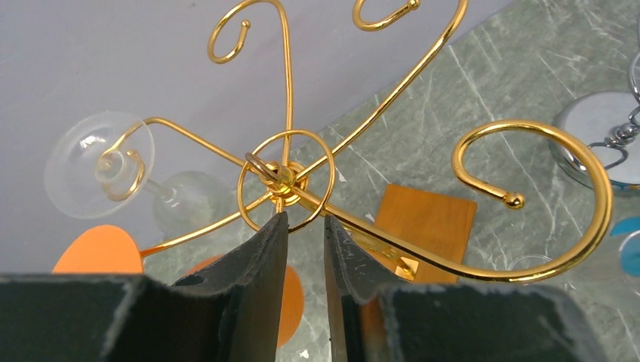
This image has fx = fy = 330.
Question: Can you measure point (540, 143) to point (34, 78)? [cm] Number only.
Answer: 58.3

Question: Point (124, 27) — depth? [cm] Number only.
Answer: 27.1

Question: How far is point (124, 27) located from point (588, 207)? [cm] Number only.
Answer: 56.0

Question: How far off is point (113, 102) from point (554, 231)? [cm] Number only.
Answer: 53.8

